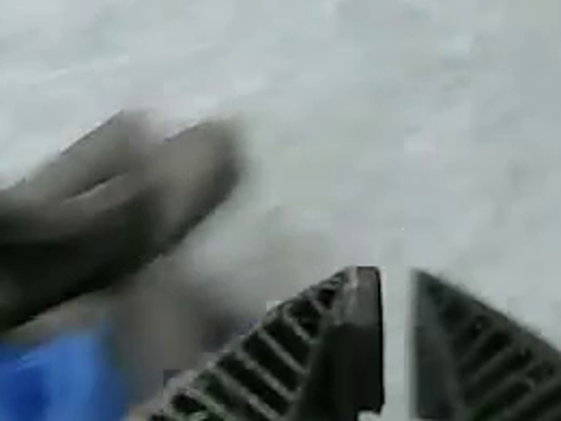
Query: what is distance of the spot at pixel [54, 177] to the camera
Roughly is fine. Don't use digits.
Result: Twenty-six centimetres.
Query: Need depth of the dark shirt at pixel [41, 218] from the camera. Roughly is fine. Don't use digits.
Result: Twenty-four centimetres.
Query: The spot at pixel [80, 220] and the spot at pixel [24, 65]: which one is nearer to the camera?
Result: The spot at pixel [80, 220].
Query: Let me know the depth of the spot at pixel [323, 250]. Roughly is fine. Don't use digits.
Result: Twenty-five centimetres.
Query: What's the distance from my viewpoint to the spot at pixel [181, 20]? Roughly is fine. Don't use digits.
Result: Twenty-seven centimetres.
Query: how far away is the dark shirt at pixel [41, 218] from the spot at pixel [323, 250]
Roughly is fine. Don't use digits.
Result: Seven centimetres.
Query: Find out if the spot at pixel [52, 147] is farther than 10 centimetres from the camera
Result: Yes.
Query: I'd like the distance from the camera to the spot at pixel [381, 39]. Roughly is fine. Don't use digits.
Result: Twenty-six centimetres.
